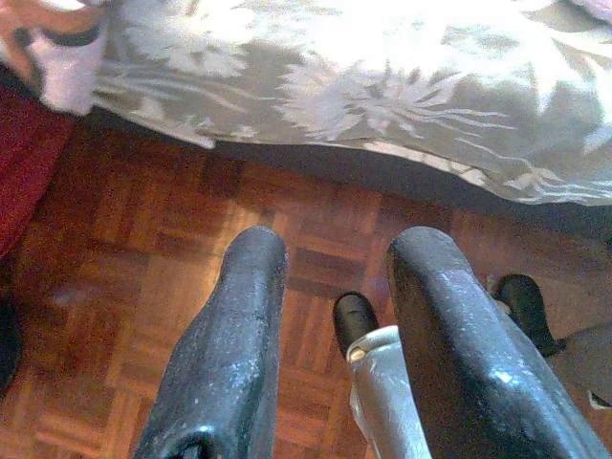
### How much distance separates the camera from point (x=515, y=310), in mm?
625

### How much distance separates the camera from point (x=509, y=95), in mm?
231

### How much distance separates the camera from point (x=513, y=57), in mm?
214

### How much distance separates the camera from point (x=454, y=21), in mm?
210

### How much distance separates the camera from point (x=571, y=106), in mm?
226

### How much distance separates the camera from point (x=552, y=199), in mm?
339

